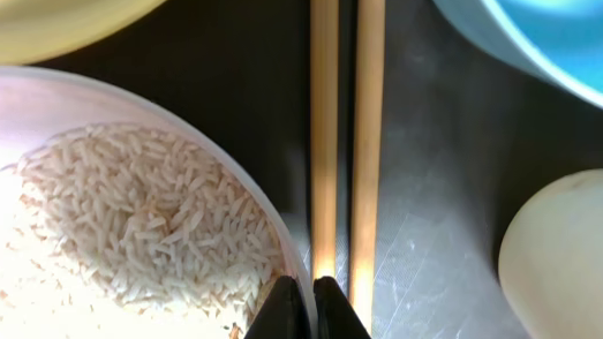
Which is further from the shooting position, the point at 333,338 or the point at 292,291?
the point at 292,291

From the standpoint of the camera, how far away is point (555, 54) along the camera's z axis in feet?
0.34

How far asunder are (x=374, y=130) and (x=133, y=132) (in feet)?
0.22

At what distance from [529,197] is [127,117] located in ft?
0.41

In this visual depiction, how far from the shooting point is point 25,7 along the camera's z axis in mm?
96

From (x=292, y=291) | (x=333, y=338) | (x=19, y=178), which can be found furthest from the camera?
(x=19, y=178)

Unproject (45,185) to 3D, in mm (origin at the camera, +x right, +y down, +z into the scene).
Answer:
(-74, 4, 107)

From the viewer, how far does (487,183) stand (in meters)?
0.12

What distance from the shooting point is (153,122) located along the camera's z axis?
0.10 metres

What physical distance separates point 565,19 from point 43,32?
142 millimetres

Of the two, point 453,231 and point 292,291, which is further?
point 453,231

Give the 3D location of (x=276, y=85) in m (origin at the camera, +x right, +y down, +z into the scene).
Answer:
(-0.007, -0.024, 0.106)

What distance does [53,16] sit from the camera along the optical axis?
0.10 metres

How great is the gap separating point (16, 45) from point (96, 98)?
0.02 meters

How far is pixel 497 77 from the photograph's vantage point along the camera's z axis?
0.359ft

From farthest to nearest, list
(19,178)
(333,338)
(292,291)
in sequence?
(19,178) → (292,291) → (333,338)

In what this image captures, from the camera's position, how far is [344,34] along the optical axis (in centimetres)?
10.4

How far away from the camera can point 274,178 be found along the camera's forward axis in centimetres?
11.3

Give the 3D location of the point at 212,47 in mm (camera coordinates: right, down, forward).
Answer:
(-24, -34, 103)

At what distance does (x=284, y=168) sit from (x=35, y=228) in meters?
0.08

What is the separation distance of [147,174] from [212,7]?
50mm

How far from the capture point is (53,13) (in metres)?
0.10
